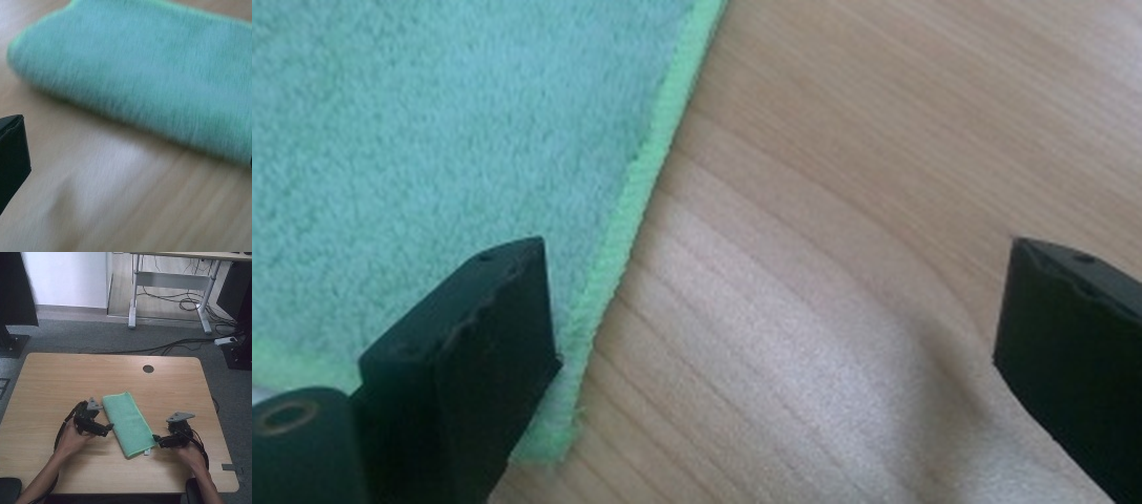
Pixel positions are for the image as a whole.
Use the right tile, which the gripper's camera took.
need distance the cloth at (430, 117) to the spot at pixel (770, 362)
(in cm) about 9.6 cm
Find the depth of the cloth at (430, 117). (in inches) about 5.3 in
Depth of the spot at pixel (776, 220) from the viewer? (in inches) about 5.0 in
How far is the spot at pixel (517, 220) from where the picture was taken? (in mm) about 126 mm
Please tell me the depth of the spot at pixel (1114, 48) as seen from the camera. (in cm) about 14.3 cm
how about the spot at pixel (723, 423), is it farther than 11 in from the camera no
